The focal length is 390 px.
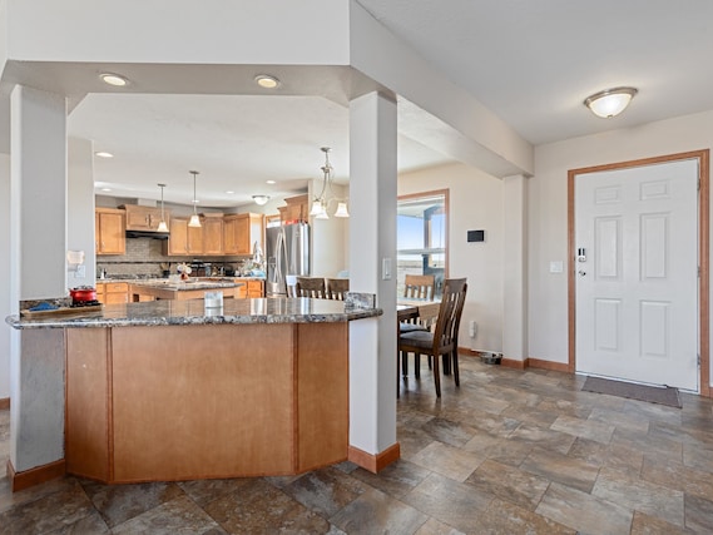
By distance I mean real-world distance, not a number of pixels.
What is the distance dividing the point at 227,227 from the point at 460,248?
4790 mm

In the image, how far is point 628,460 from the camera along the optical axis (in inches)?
88.5

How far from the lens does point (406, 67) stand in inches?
88.4

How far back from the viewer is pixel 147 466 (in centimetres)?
198

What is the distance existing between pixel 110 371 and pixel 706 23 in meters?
3.58

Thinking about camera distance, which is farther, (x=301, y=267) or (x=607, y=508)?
(x=301, y=267)

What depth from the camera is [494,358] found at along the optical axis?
4310 mm

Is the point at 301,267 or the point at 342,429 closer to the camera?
the point at 342,429

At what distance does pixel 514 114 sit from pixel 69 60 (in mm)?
3090

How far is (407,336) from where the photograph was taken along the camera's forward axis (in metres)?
3.44

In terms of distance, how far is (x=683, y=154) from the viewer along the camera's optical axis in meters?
3.37

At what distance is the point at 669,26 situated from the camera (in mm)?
2141

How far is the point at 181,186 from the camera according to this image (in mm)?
5895

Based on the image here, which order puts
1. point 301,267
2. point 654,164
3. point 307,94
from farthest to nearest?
point 301,267
point 654,164
point 307,94

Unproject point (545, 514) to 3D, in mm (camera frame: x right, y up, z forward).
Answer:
(836, -1093, 1763)

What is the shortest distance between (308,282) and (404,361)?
3.90ft

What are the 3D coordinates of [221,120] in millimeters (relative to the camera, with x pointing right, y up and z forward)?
(-1145, 1237, 3277)

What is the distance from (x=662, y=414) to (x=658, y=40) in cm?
250

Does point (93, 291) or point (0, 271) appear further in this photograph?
point (0, 271)

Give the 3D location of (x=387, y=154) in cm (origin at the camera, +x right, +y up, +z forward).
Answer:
(17, 62, 215)

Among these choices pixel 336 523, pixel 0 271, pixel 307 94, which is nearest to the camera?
pixel 336 523

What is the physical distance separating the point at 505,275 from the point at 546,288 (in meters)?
0.42

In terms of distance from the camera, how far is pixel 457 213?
4802 mm
